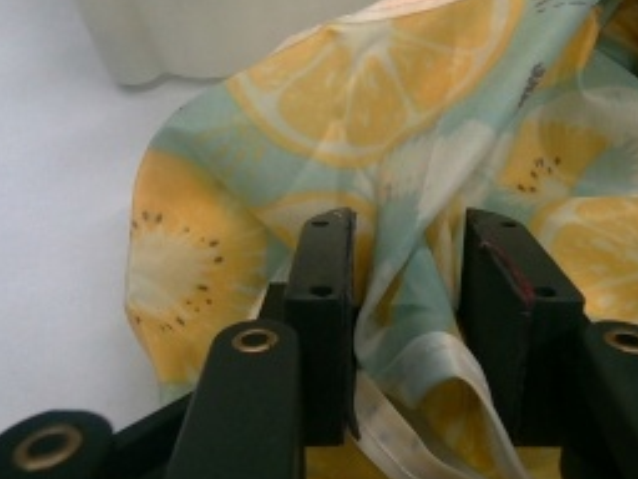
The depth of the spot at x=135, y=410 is 0.103 m.
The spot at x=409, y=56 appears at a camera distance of 0.097 m.
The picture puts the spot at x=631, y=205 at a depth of 0.096 m.
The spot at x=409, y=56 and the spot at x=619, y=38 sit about 0.060 m from each other.
